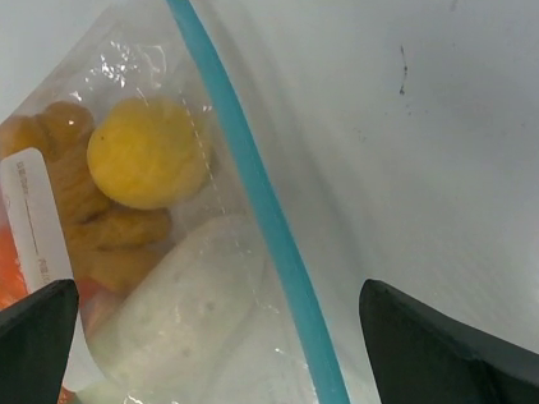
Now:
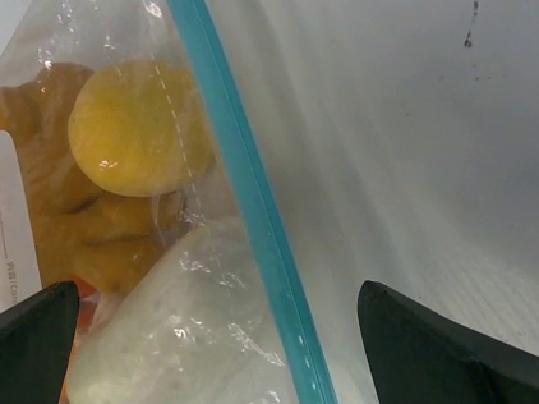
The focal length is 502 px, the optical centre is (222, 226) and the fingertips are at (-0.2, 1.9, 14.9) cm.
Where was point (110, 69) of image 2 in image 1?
[138, 101]
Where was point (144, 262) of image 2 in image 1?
[149, 262]
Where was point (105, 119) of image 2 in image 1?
[135, 137]
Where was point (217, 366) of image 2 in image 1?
[226, 335]
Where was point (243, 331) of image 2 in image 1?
[250, 302]
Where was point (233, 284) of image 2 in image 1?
[242, 264]
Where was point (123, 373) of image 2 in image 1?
[140, 344]
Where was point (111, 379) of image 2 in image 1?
[129, 349]
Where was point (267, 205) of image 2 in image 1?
[272, 201]
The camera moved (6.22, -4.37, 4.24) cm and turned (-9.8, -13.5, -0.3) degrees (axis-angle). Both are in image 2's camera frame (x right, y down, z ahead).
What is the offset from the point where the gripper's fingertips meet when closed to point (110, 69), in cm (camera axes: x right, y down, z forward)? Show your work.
Match in image 1: (138, 101)
Lens distortion: small
With the camera's turn undone = (138, 101) rotated by (9.8, 13.5, 0.3) degrees = (257, 6)
Parallax in x = 257 - 110 = 147 px
Pixels from centre = 257 - 222 = 35 px
Depth = (focal length × move right - pixels from centre × move ahead) / parallax = (502 × 6.22 - 35 × 4.24) / 147 = (3122.44 - 148.4) / 147 = 2974.04 / 147 = 20.2 cm
Right of the camera = (x - centre x) × depth / focal length = (110 - 222) × 20.2 / 502 = -4.5 cm
Down from the camera = (y - centre y) × depth / focal length = (69 - 226) × 20.2 / 502 = -6.3 cm
Offset = (right, down, depth) - fingertips = (-4.5, -6.3, 20.2) - (-0.2, 1.9, 14.9) = (-4.3, -8.2, 5.3) cm
Between the fingers? no
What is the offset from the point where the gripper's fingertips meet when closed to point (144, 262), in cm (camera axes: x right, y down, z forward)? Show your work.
Match in image 1: (149, 262)
Lens distortion: small
With the camera's turn undone = (149, 262) rotated by (9.8, 13.5, 0.3) degrees = (268, 175)
Parallax in x = 268 - 144 = 124 px
Pixels from centre = 268 - 222 = 46 px
Depth = (focal length × move right - pixels from centre × move ahead) / parallax = (502 × 6.22 - 46 × 4.24) / 124 = (3122.44 - 195.04) / 124 = 2927.4 / 124 = 23.6 cm
Right of the camera = (x - centre x) × depth / focal length = (144 - 222) × 23.6 / 502 = -3.7 cm
Down from the camera = (y - centre y) × depth / focal length = (262 - 226) × 23.6 / 502 = 1.7 cm
Offset = (right, down, depth) - fingertips = (-3.7, 1.7, 23.6) - (-0.2, 1.9, 14.9) = (-3.5, -0.2, 8.7) cm
Between the fingers? no
